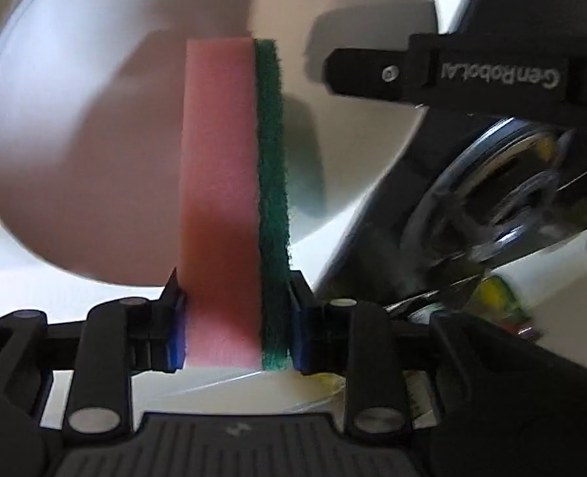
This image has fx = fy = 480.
Which sits further from the lens, point x=254, y=342 or point x=570, y=344? Answer in JSON. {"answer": "point x=570, y=344"}
quick q: point x=218, y=94 under 30 cm from the cam? Answer in JSON. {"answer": true}
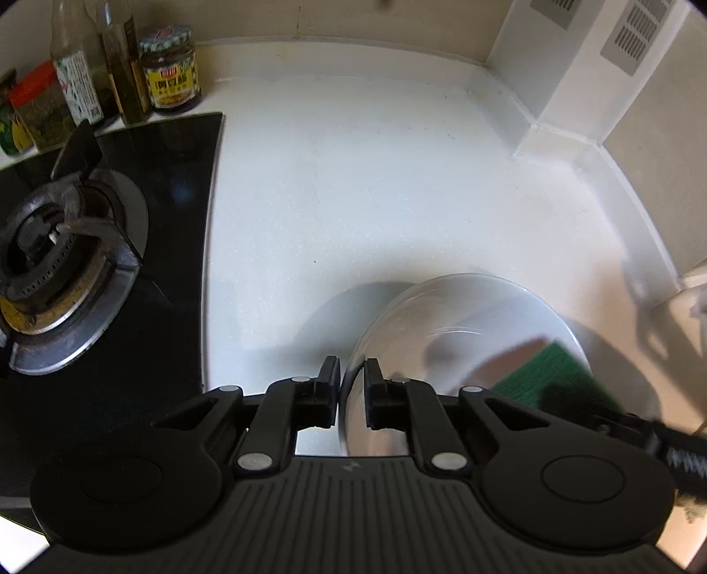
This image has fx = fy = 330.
Which sits further from the lens, point x=414, y=259 or point x=471, y=88? Answer in JSON. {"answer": "point x=471, y=88"}
quick q: point x=421, y=222 under 40 cm from the cam? Answer in JSON. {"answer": true}
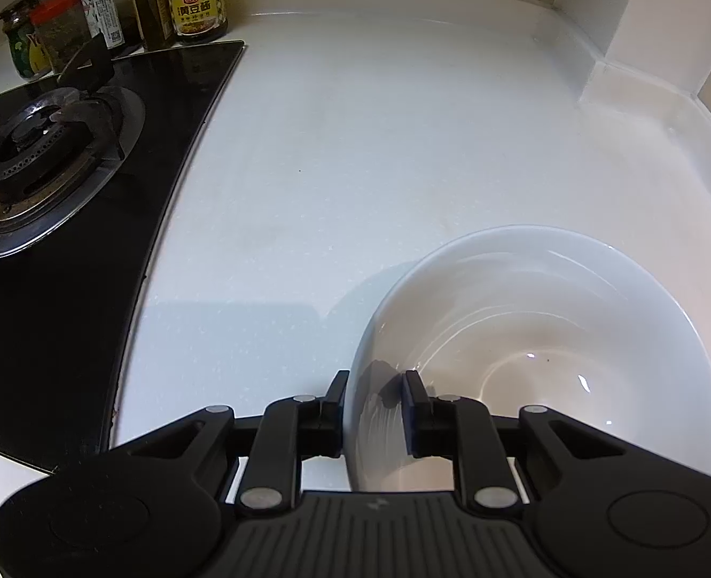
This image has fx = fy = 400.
Which sits further from the lens, point x=379, y=271 or point x=309, y=523? Answer in JSON. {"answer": "point x=379, y=271"}
quick q: point x=283, y=427 under 21 cm from the cam? Answer in JSON. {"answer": true}
